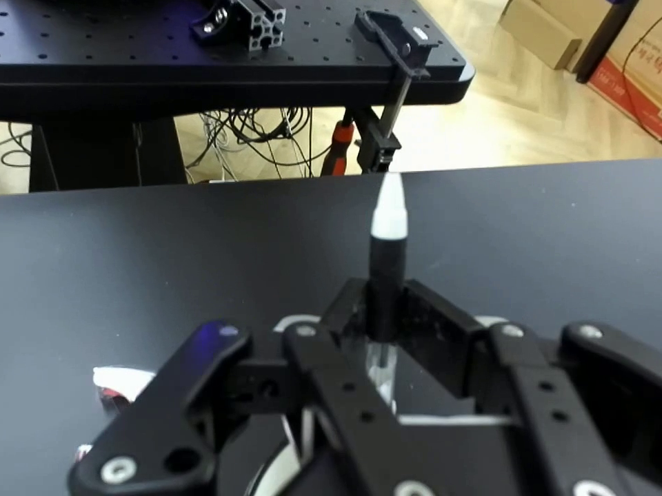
(1) Tell me how far into the scene the spot at pixel (360, 40) sits, measured from the camera. Give it in centimetres.
Solution: 45.1 centimetres from the camera.
(2) The spot at pixel (502, 109) is how far from the camera, in centimetres?
Solution: Depth: 218.7 centimetres.
(3) Depth of the spot at pixel (338, 304) from the viewer, in centimetres?
Solution: That's 14.9 centimetres.
(4) With the spot at pixel (203, 273) as zero, what's the depth of the spot at pixel (316, 151), in centimetres?
Solution: About 126.4 centimetres.
